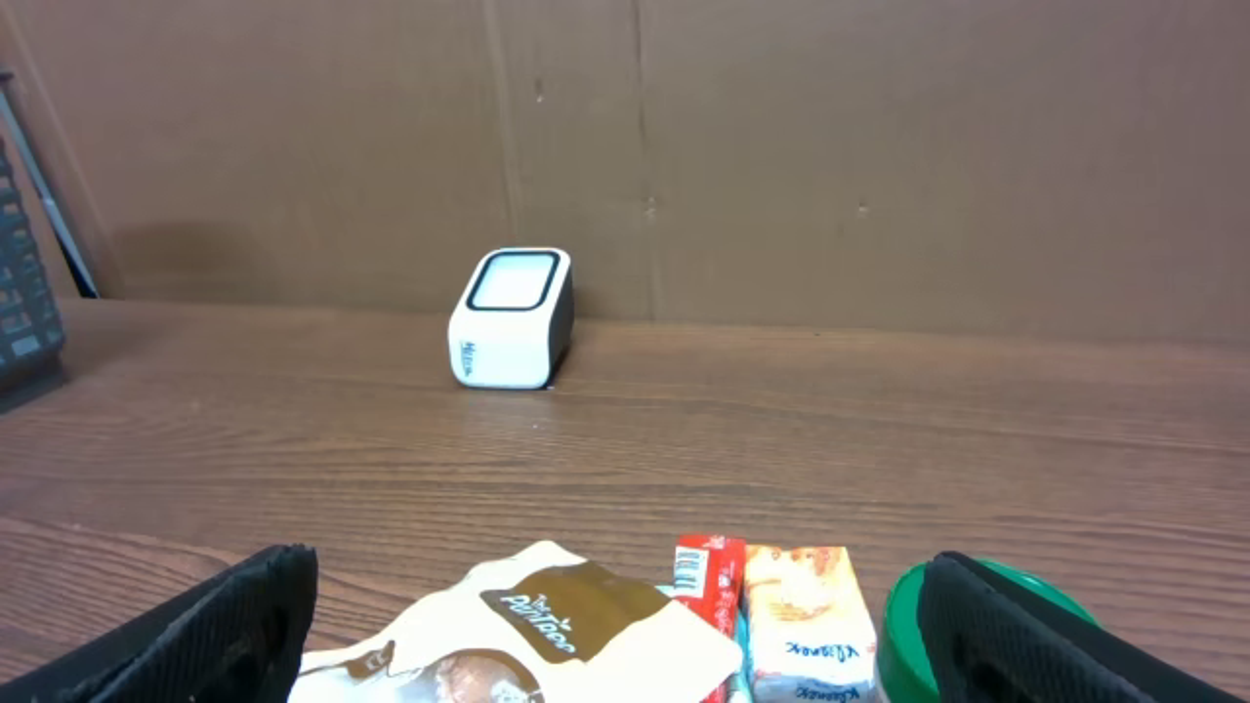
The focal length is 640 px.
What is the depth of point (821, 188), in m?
0.557
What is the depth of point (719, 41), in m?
0.531
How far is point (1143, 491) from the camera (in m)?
0.370
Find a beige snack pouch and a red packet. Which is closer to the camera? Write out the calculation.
Beige snack pouch: at (549, 631), depth ≈ 27.0 cm
Red packet: at (709, 563), depth ≈ 30.2 cm
Compare the depths: 27.0 < 30.2
Answer: beige snack pouch
